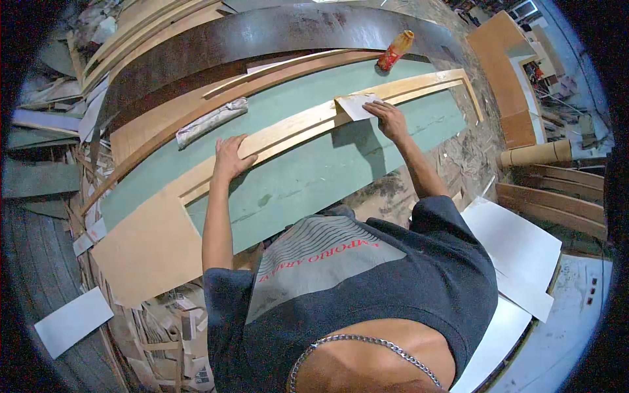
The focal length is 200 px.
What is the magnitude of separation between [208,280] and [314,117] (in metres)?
0.493

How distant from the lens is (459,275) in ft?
0.675

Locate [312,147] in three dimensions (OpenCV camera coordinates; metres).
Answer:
(0.001, -0.156, 0.605)

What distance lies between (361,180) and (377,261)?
42.5 cm

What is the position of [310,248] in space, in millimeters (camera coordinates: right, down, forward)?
(-4, 89, 355)

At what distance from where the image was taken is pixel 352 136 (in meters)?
0.622

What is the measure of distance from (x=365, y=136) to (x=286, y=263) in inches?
19.12

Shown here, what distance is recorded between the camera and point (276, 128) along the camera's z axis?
526mm

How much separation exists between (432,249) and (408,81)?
2.135 feet

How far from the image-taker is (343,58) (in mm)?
615

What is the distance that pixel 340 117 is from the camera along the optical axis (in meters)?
0.579

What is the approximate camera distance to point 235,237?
57.8 centimetres

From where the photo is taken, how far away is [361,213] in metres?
1.496

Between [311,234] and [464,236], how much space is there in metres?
0.287

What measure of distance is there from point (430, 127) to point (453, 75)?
362 mm

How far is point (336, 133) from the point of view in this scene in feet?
2.010

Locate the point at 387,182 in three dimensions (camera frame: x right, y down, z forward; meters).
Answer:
(0.583, -0.123, 1.488)

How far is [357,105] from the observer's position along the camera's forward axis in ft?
1.746
